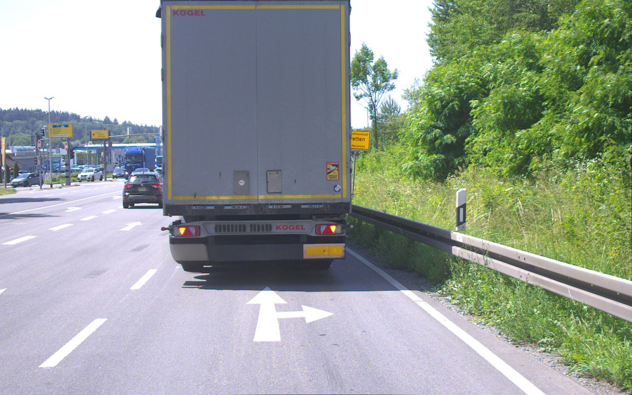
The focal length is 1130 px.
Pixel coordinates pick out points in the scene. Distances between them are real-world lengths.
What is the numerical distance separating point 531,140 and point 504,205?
3682mm

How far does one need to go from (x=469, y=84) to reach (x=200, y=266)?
67.3 feet

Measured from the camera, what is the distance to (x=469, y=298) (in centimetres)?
1308

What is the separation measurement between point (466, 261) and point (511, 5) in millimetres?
31349

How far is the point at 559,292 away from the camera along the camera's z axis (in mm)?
10037

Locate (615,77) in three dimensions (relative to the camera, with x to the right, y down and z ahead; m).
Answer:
(5.74, -2.20, 21.49)

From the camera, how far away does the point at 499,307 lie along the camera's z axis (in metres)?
11.9

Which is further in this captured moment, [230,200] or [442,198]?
[442,198]

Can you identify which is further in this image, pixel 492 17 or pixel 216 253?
pixel 492 17

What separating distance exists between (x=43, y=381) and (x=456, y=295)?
23.1 feet

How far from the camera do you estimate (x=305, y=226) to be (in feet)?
50.4

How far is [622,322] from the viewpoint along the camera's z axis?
29.1ft

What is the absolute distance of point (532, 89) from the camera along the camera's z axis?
28861 millimetres

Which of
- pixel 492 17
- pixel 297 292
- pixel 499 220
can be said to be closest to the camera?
pixel 297 292

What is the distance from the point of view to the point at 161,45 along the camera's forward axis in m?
15.2

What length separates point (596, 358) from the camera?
28.5 feet

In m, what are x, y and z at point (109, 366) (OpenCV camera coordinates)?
(-1.63, 1.37, 9.01)

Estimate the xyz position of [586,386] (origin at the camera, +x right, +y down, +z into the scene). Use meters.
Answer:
(1.98, 1.40, 8.20)

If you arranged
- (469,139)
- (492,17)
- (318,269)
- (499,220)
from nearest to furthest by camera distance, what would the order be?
(318,269)
(499,220)
(469,139)
(492,17)

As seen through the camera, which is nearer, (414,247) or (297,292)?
(297,292)

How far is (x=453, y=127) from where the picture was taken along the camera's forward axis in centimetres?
3726

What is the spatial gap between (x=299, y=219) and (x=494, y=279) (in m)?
6.94

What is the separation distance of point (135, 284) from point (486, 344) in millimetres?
6839
